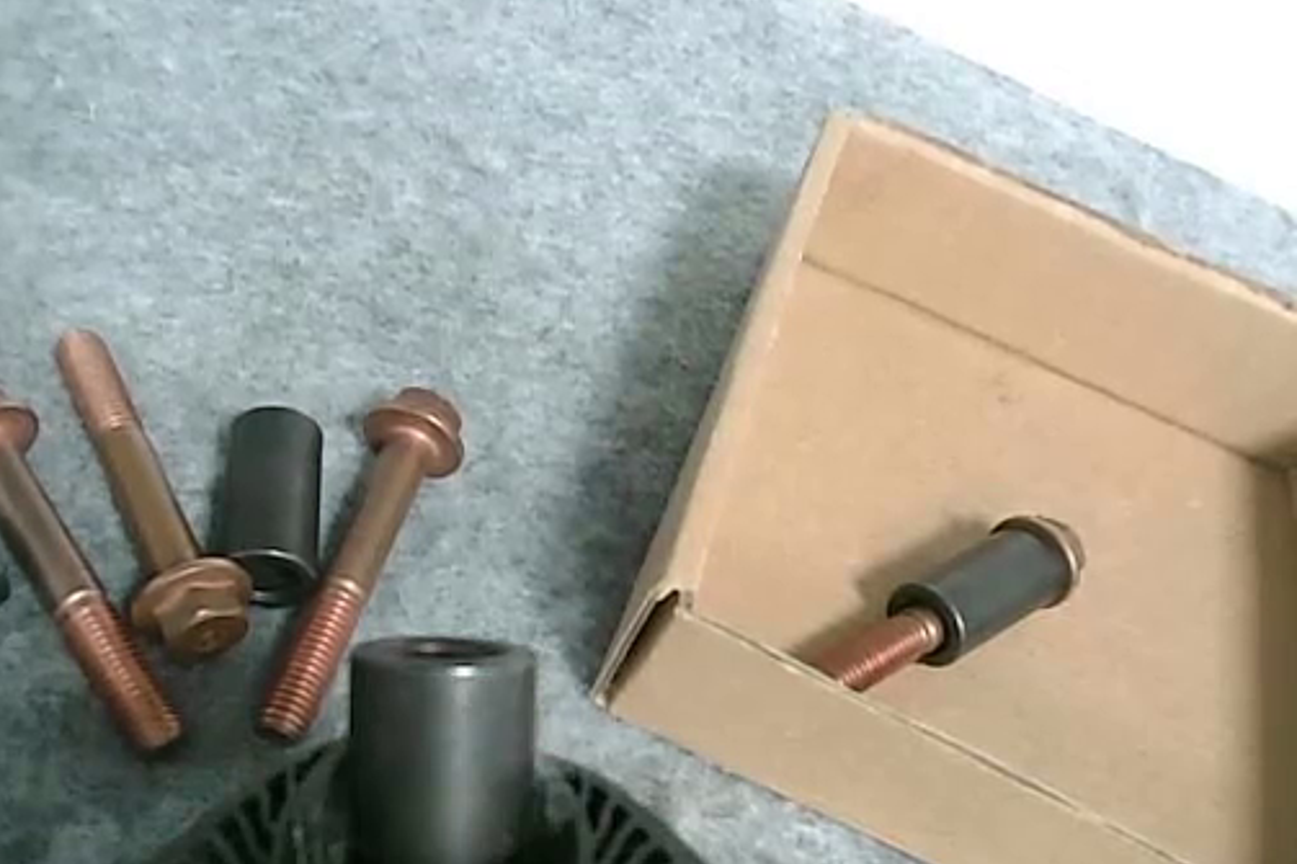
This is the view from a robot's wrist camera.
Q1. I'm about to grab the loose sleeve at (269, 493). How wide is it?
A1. 1.9 cm.

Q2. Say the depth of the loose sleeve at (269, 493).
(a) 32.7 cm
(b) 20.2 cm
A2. (b) 20.2 cm

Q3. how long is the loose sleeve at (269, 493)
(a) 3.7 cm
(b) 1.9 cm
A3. (a) 3.7 cm

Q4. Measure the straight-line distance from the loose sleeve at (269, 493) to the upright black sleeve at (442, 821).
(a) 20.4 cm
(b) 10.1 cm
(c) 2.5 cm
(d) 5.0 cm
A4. (b) 10.1 cm

